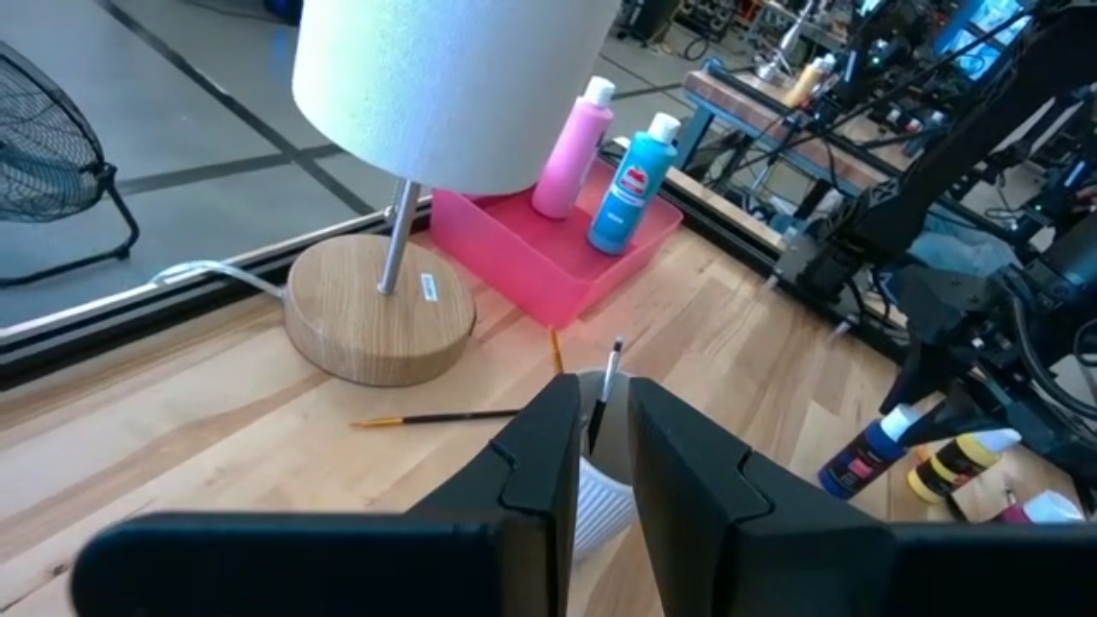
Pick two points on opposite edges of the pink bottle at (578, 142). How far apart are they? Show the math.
Actual span ~ 16.2 cm
Edges: (546, 214), (606, 81)
Span in the image = sqrt((606 - 546)**2 + (214 - 81)**2) = 146 px
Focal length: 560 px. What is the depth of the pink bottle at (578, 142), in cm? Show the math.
Distance = focal length * actual span / span in the image = 560 * 16.2 / 146 = 62.1 cm
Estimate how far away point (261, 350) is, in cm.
38.3
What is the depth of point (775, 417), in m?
0.541
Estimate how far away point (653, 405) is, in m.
0.089
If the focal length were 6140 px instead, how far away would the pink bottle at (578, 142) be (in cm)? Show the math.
Distance = focal length * actual span / span in the image = 6140 * 16.2 / 146 = 681.3 cm
